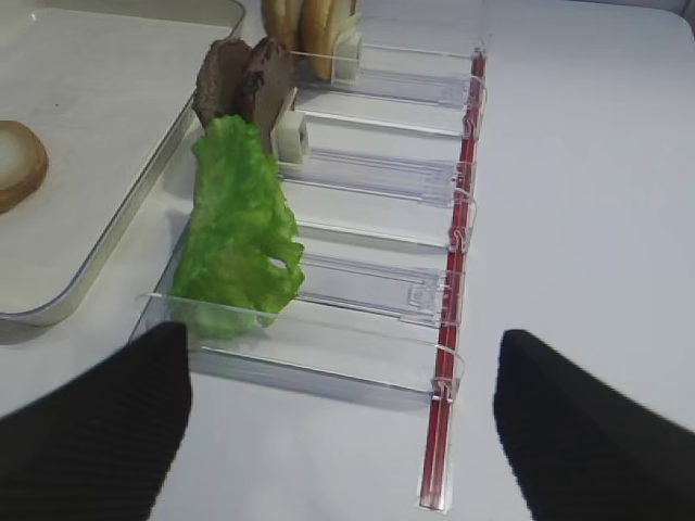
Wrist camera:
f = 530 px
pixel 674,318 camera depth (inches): 13
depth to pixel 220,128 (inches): 12
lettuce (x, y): 239,223
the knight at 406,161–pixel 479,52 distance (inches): knight not visible
